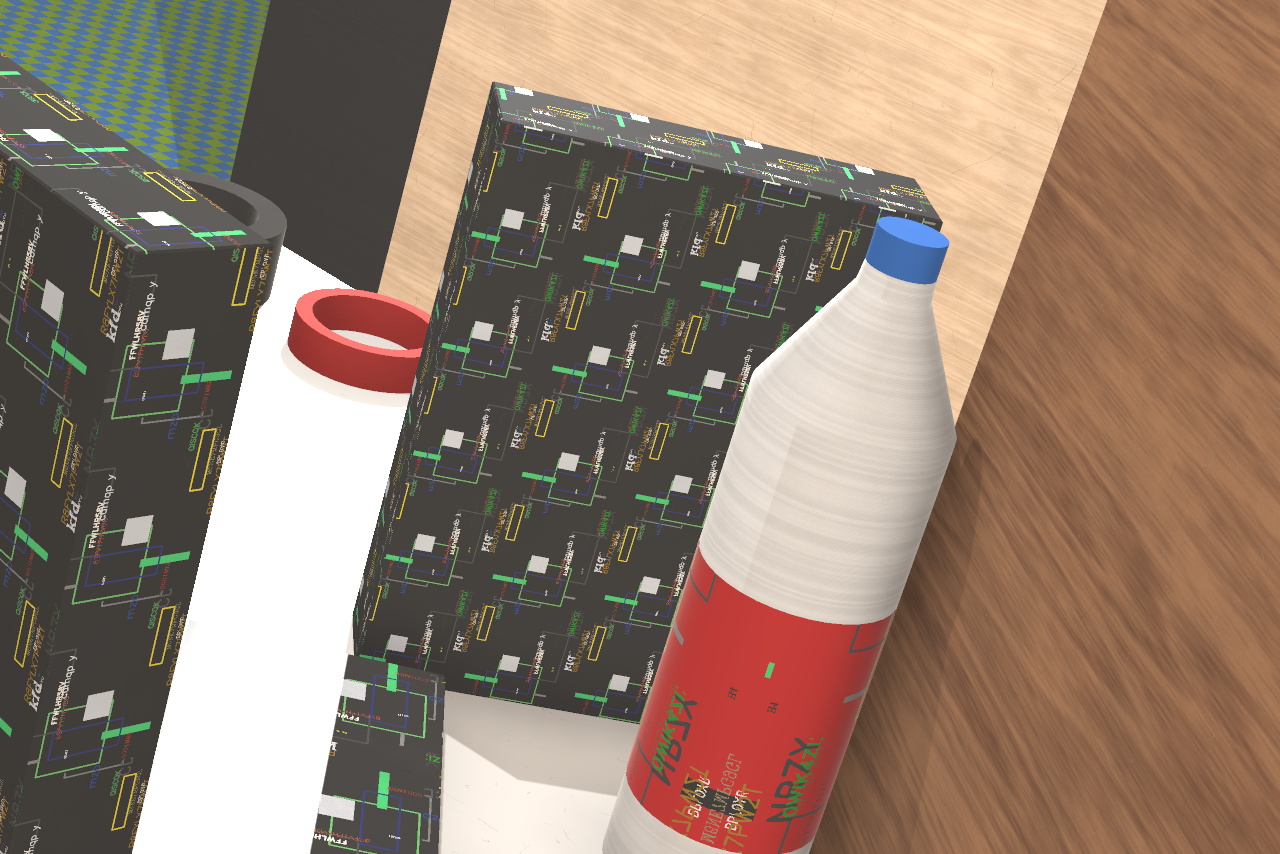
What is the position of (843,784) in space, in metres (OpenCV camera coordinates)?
(0.088, 0.155, 1.102)

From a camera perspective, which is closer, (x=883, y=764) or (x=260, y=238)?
(x=260, y=238)

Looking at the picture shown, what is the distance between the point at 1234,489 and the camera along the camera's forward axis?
0.82m

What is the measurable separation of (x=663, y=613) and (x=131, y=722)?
14.47 inches

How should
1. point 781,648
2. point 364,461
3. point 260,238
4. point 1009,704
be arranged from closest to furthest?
point 260,238 → point 1009,704 → point 781,648 → point 364,461

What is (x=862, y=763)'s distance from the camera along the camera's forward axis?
3.561 feet

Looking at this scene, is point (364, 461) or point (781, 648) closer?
point (781, 648)

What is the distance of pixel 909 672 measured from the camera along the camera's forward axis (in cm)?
105.3

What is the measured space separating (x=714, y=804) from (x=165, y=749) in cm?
23.0

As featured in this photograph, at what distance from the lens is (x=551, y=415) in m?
1.16

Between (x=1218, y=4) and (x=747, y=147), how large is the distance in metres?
0.31

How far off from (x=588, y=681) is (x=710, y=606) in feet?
0.61

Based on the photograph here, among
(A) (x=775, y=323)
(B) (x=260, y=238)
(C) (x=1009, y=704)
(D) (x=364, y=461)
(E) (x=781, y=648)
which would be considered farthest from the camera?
(D) (x=364, y=461)

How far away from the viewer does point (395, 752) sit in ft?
3.62

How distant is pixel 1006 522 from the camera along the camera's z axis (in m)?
0.99

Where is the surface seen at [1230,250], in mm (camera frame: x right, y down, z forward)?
(198, -59, 850)

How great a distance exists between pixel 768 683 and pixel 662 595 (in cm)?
16.8

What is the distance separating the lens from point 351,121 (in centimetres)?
319.4

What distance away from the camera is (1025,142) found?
1686mm

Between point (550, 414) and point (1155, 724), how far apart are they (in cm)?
39.3

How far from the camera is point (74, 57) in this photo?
13.934 ft

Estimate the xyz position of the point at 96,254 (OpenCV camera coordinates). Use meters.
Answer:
(-0.173, -0.055, 0.809)
